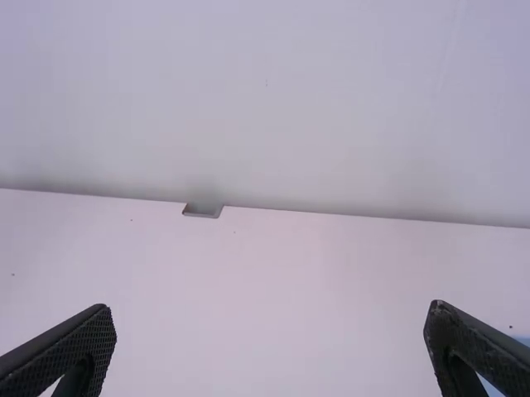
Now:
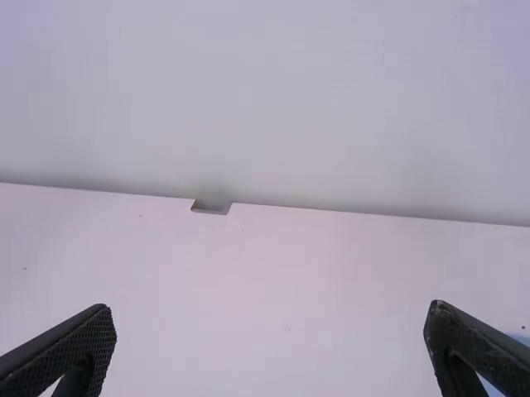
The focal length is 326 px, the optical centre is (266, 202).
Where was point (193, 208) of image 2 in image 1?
[184, 212]
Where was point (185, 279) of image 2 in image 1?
[179, 282]
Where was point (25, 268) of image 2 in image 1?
[17, 273]
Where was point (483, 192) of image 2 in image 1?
[472, 194]
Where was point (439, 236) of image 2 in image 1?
[430, 237]
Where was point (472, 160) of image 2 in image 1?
[461, 163]
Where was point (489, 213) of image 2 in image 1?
[478, 215]
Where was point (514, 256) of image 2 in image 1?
[503, 257]
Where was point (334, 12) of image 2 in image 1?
[325, 18]
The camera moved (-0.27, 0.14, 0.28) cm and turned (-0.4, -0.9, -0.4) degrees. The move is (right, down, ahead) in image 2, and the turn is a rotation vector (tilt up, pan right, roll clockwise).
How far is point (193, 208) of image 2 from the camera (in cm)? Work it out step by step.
Same point in image 1: (184, 212)
Lens distortion: small
Corrected for the turn = (184, 212) rotated by (0.4, 0.9, 0.4) degrees = (189, 209)
Parallax in x = 189 − 193 = -4 px, too small to triangulate
Estimated depth ≈ 54.7 cm
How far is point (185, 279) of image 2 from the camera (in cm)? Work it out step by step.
Same point in image 1: (179, 282)
Lens distortion: small
Corrected for the turn = (179, 282) rotated by (0.4, 0.9, 0.4) degrees = (184, 279)
Parallax in x = 184 − 185 = -1 px, too small to triangulate
Estimated depth ≈ 43.2 cm
